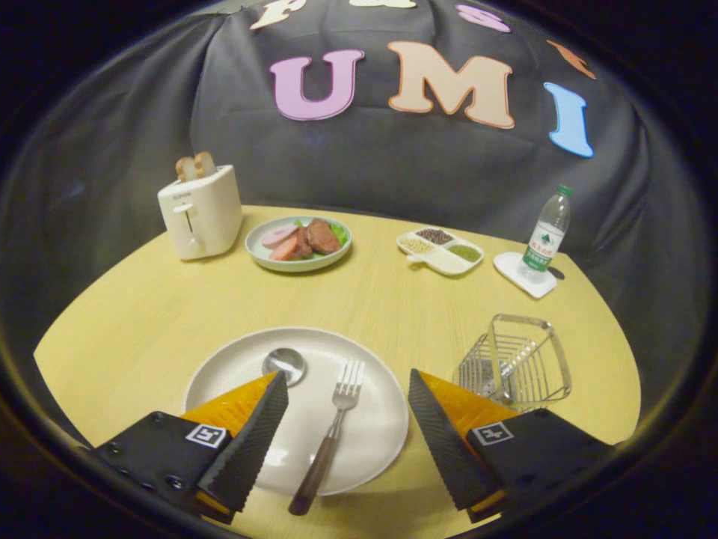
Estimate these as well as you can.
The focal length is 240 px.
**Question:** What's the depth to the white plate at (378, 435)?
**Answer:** Around 17.4 centimeters.

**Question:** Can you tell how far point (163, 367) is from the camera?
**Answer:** Around 21.1 centimeters.

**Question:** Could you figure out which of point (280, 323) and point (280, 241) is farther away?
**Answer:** Point (280, 241).

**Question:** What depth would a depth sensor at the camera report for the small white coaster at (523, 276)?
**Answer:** Around 42.6 centimeters.

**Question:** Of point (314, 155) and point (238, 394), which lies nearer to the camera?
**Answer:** Point (238, 394).

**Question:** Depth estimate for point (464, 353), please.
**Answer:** Around 27.5 centimeters.

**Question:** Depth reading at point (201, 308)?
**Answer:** Around 31.1 centimeters.

